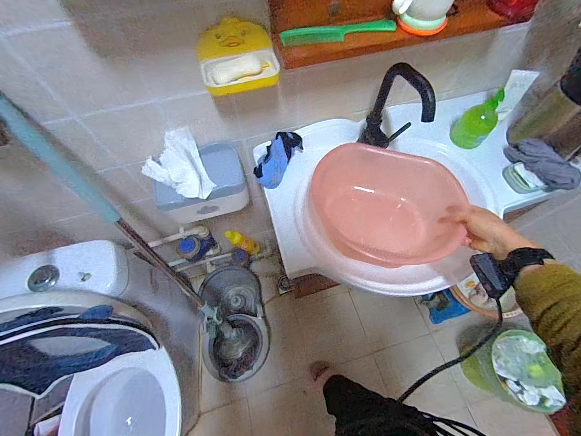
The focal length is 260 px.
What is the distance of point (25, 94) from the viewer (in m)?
0.454

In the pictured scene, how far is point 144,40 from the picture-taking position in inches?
17.41

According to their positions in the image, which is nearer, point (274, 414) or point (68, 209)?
point (68, 209)

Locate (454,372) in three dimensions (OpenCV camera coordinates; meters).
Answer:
(0.681, 0.640, 1.069)

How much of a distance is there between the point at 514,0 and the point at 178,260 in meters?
1.289

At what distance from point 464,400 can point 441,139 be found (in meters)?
1.038

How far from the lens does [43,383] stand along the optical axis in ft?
2.447

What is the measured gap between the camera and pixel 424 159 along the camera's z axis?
0.607 metres

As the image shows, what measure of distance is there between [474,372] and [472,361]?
0.154ft

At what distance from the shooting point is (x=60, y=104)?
18.98 inches

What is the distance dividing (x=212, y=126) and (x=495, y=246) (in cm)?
62.0

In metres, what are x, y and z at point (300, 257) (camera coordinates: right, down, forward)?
(0.024, 0.091, 0.605)

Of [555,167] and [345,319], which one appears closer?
[555,167]

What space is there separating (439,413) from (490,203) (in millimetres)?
945

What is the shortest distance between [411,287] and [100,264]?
773mm

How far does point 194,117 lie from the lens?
23.16 inches

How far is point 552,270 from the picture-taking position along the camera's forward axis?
35.3 centimetres

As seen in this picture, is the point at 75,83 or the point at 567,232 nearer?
the point at 75,83

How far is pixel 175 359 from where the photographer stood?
104.1 cm

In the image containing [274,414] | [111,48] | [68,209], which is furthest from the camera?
[274,414]

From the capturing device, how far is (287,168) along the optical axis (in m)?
0.682

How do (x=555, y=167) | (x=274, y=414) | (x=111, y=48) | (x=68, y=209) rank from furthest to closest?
(x=274, y=414) > (x=68, y=209) > (x=555, y=167) > (x=111, y=48)

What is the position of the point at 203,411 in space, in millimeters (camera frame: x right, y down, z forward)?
(-351, 784, 1076)
